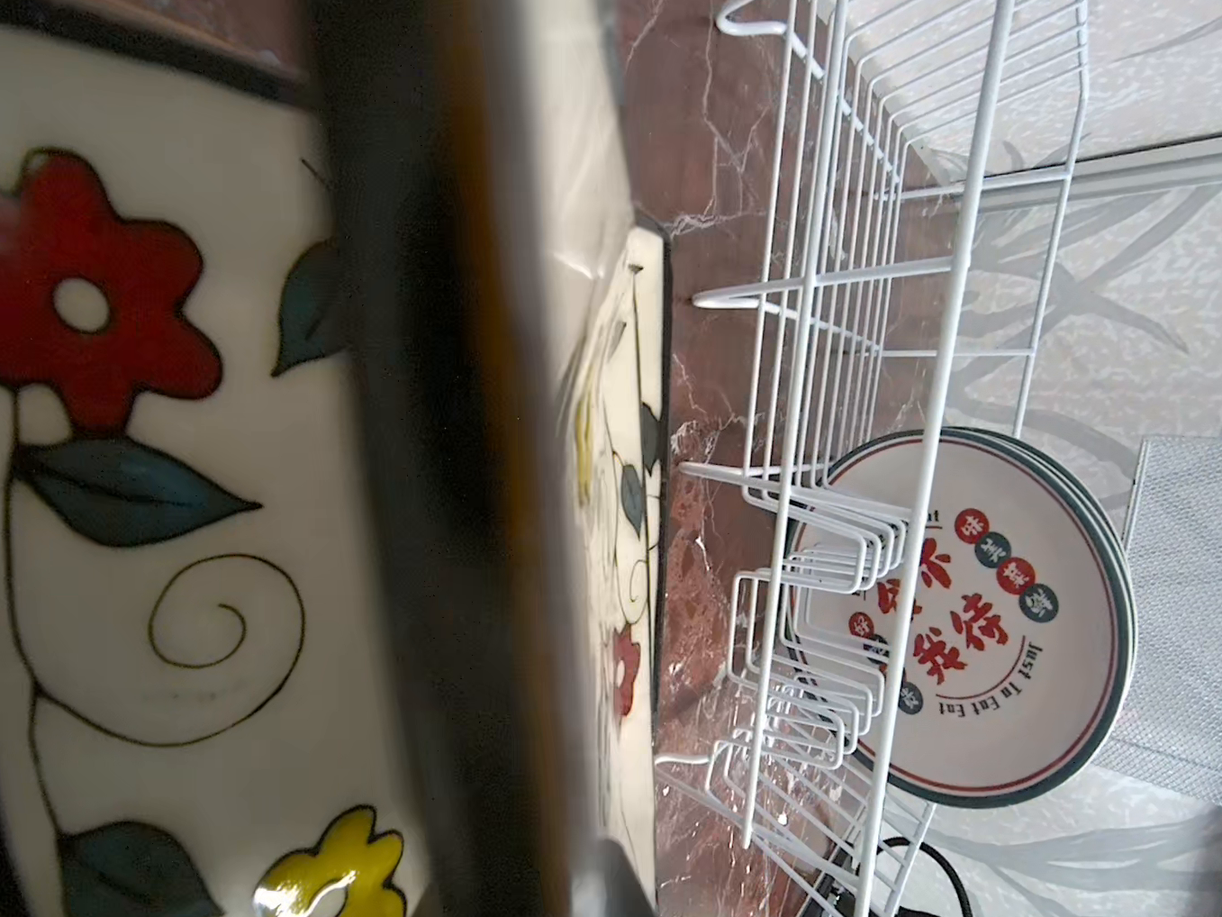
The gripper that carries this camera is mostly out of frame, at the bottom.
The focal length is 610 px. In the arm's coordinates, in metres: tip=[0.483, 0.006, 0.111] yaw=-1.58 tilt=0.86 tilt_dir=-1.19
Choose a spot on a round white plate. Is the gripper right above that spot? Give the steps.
Round white plate: pixel (1022, 626)
Where the gripper would land: (315, 732)
Error right in the picture ≈ 0.353 m
Error up in the picture ≈ -0.041 m, after correcting for the viewing angle (in raw pixels, the point is above the landing spot)
Picture right, in the arm's axes = (cos(yaw), sin(yaw)) = (cos(-1.58), sin(-1.58)) = (-0.009, -1.000)
Picture up, in the arm's axes = (-sin(yaw), cos(yaw)) = (1.000, -0.009)
Move = error right × picture right + error up × picture up = 0.353 × (-0.009, -1.000) + (-0.041) × (1.000, -0.009) = (-0.044, -0.353) m
Target = tip + move = (0.483, 0.006) + (-0.044, -0.353) = (0.439, -0.347) m
Length of the move = √((-0.044)² + (-0.353)²) = 0.356 m
Lined up (within 0.02 m)? 0.356 ≥ 0.02, so no
